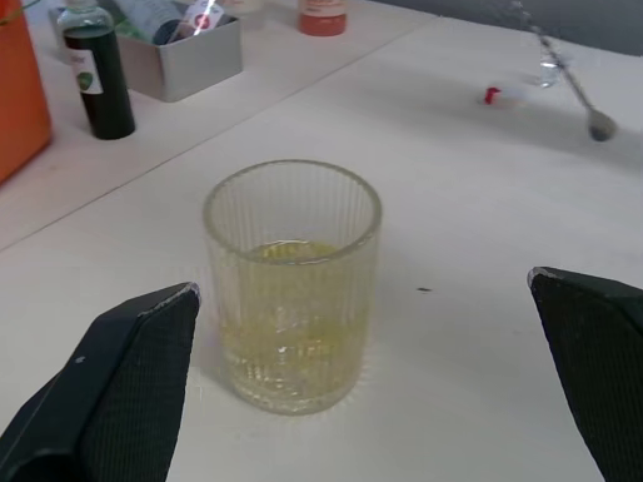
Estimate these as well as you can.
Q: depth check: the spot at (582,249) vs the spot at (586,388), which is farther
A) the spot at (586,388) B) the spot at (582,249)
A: B) the spot at (582,249)
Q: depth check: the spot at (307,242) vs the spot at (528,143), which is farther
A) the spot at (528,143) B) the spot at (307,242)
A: A) the spot at (528,143)
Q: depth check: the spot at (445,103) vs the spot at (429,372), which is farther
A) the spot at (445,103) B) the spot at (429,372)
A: A) the spot at (445,103)
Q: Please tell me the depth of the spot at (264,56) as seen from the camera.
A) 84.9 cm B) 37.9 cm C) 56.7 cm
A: C) 56.7 cm
